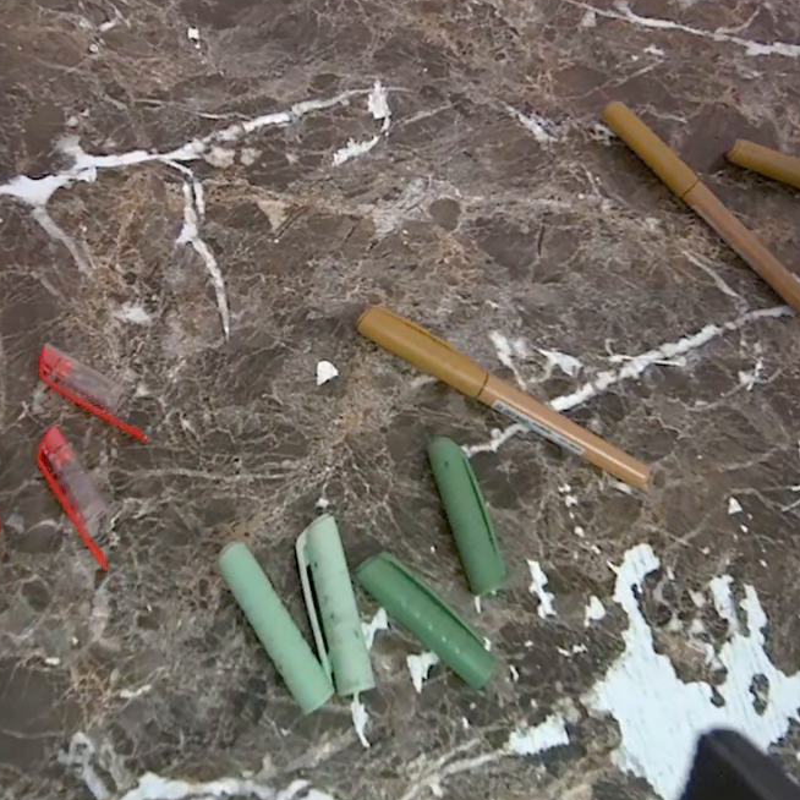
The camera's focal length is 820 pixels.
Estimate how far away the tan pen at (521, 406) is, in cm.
34.5
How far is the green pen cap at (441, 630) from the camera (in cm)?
28.3
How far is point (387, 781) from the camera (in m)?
0.29
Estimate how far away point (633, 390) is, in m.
0.38
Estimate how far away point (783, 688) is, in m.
0.33
